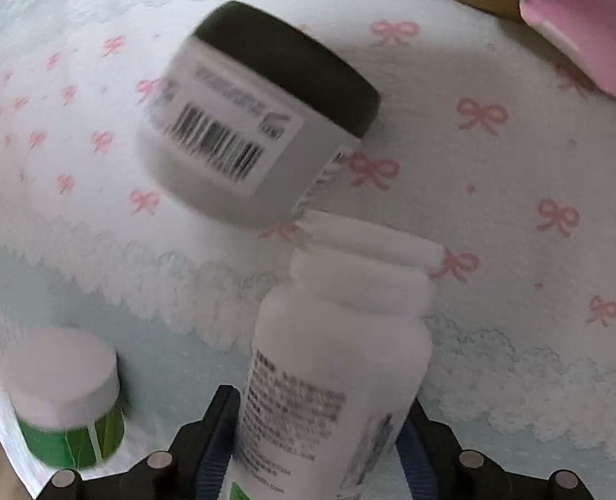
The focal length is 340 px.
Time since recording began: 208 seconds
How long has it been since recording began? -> 208 seconds
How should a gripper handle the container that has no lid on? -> Hold it gently around its sides and keep it upright so that anything inside doesn't spill.
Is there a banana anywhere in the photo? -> No, there is no banana in view.
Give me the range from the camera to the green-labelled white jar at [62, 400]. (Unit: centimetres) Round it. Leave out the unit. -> 12
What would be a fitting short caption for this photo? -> Gripper among containers on bow-patterned fabric
